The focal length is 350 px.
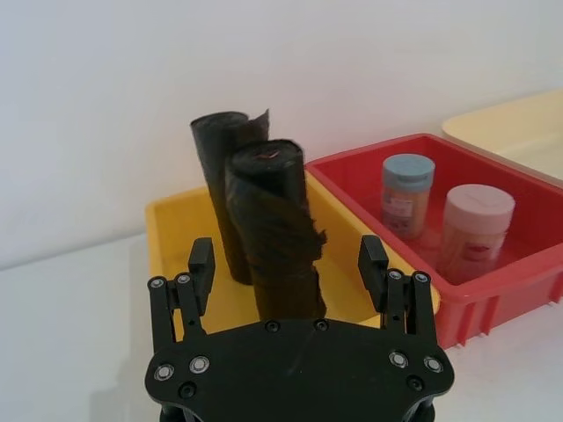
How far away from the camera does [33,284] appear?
37.2cm

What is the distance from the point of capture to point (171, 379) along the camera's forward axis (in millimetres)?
100

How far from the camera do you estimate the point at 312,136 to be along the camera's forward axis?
18.21 inches

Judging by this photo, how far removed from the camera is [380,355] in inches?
4.23

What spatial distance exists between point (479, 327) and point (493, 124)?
1.261 ft

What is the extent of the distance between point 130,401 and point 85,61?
300 millimetres

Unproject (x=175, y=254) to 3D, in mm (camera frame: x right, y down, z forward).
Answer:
(-116, 46, 383)

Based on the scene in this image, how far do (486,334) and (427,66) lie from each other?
1.219 feet

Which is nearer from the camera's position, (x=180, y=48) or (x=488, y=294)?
(x=488, y=294)

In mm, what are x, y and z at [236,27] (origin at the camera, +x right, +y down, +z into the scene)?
(-47, -198, 368)

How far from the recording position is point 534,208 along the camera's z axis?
0.339 meters

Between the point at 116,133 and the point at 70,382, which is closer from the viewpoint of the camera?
the point at 70,382

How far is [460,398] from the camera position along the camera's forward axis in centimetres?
24.0

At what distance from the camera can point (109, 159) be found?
371 mm

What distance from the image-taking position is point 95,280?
0.376 metres

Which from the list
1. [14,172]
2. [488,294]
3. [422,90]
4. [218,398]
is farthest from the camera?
[422,90]

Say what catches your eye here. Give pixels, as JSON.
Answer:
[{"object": "garbage bag", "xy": [272, 229]}]

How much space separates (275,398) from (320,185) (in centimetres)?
29.3
